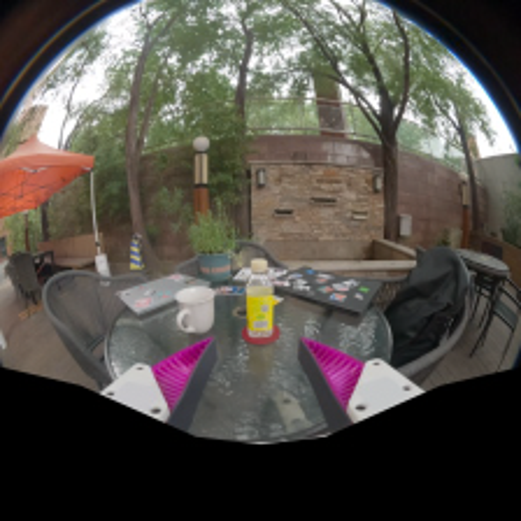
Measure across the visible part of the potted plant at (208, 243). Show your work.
Actual size ≈ 17.1 cm
Edges: (191, 243), (233, 243)
Size in pixels = 233 − 191 = 42 px
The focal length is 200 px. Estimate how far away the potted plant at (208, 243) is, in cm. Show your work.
Distance from the camera = focal length × actual size ÷ size in pixels = 200 × 17.1 ÷ 42 = 81.4 cm
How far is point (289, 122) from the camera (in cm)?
292.0
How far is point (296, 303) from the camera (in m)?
0.603
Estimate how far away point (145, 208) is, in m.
2.987
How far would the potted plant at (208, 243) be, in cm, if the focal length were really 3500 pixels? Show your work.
Distance from the camera = focal length × actual size ÷ size in pixels = 3500 × 17.1 ÷ 42 = 1425.0 cm
